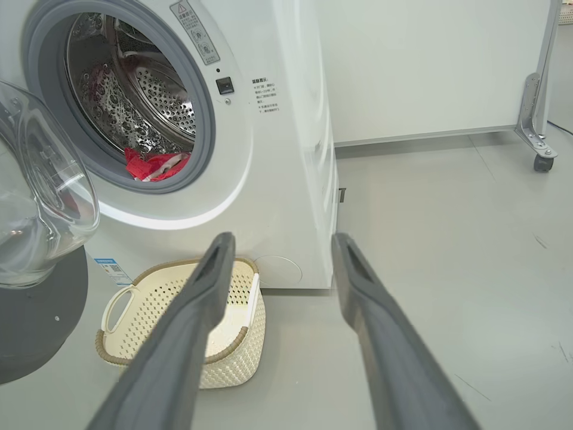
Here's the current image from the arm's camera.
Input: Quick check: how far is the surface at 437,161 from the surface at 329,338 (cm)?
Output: 61.0
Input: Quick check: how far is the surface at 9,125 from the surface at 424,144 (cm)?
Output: 98.2
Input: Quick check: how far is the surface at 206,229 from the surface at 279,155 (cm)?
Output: 19.9
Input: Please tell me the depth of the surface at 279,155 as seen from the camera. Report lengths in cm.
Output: 38.8
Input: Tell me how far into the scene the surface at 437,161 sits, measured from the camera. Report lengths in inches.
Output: 33.4
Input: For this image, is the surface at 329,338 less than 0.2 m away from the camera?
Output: No.
